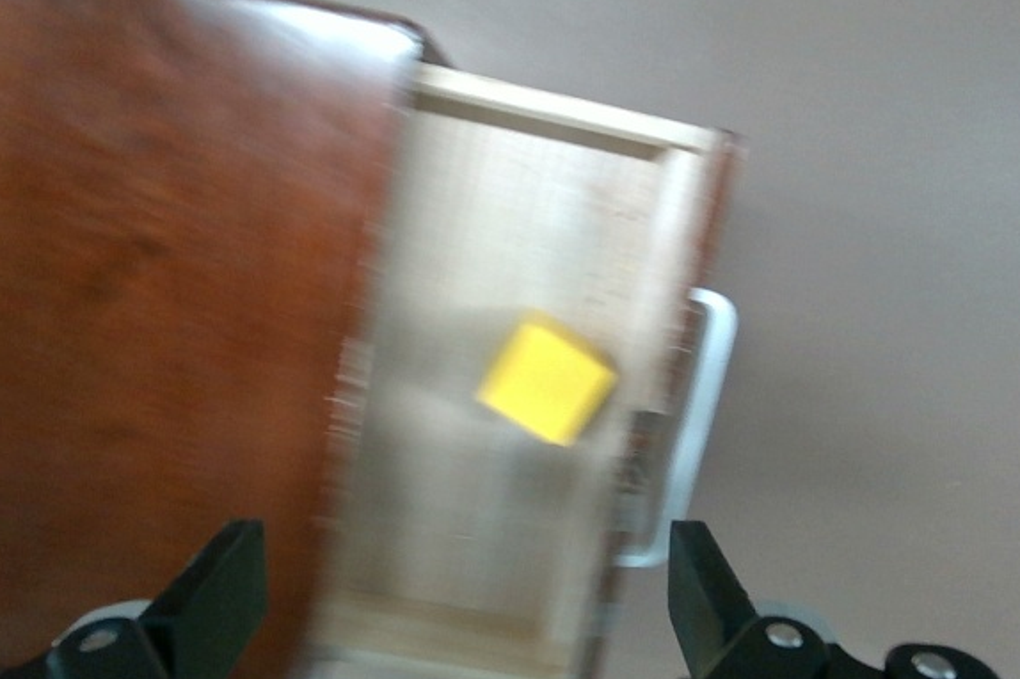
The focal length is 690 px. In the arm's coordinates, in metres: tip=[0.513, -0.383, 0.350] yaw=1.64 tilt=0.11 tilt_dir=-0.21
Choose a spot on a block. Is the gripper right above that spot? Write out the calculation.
Block: at (548, 381)
Spot straight below the gripper: (506, 311)
Error right in the image ≈ 0.022 m
Error up in the image ≈ -0.026 m
Image right, in the arm's axes = (cos(yaw), sin(yaw)) = (cos(1.64), sin(1.64)) = (-0.069, 0.998)
Image up, in the arm's axes = (-sin(yaw), cos(yaw)) = (-0.998, -0.069)
Move = error right × image right + error up × image up = 0.022 × (-0.069, 0.998) + (-0.026) × (-0.998, -0.069) = (0.024, 0.024) m
New position = tip + move = (0.513, -0.383) + (0.024, 0.024) = (0.537, -0.359) m
Length of the move = √(0.024² + 0.024²) = 0.034 m
Lined up (within 0.02 m)? 0.034 ≥ 0.02, so no
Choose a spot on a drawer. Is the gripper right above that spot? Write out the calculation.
Drawer: at (507, 205)
Spot straight below the gripper: (506, 311)
Error right in the image ≈ 0.002 m
Error up in the image ≈ 0.061 m
Image right, in the arm's axes = (cos(yaw), sin(yaw)) = (cos(1.64), sin(1.64)) = (-0.069, 0.998)
Image up, in the arm's axes = (-sin(yaw), cos(yaw)) = (-0.998, -0.069)
Move = error right × image right + error up × image up = 0.002 × (-0.069, 0.998) + 0.061 × (-0.998, -0.069) = (-0.061, -0.002) m
New position = tip + move = (0.513, -0.383) + (-0.061, -0.002) = (0.452, -0.385) m
Length of the move = √((-0.061)² + (-0.002)²) = 0.061 m
Lined up (within 0.02 m)? 0.061 ≥ 0.02, so no
